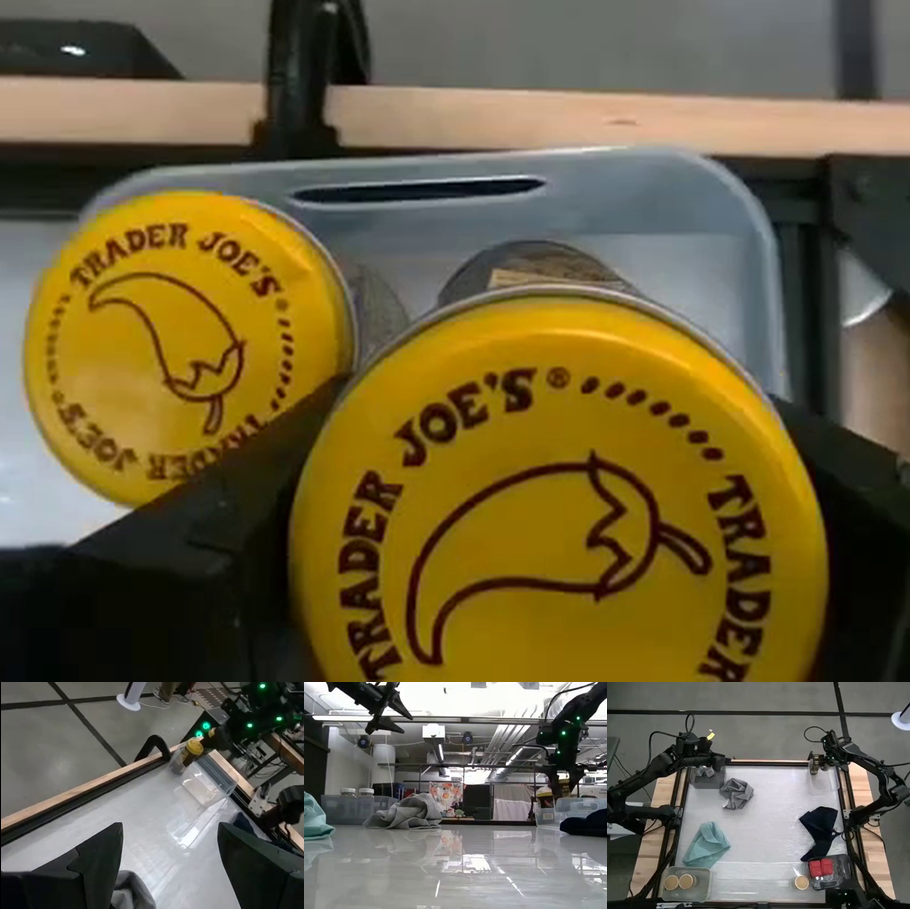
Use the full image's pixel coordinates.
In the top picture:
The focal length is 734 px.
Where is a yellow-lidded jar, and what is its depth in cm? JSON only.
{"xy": [558, 503], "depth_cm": 6.7}
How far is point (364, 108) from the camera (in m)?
0.228
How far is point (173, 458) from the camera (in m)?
0.102
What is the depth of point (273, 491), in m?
0.069
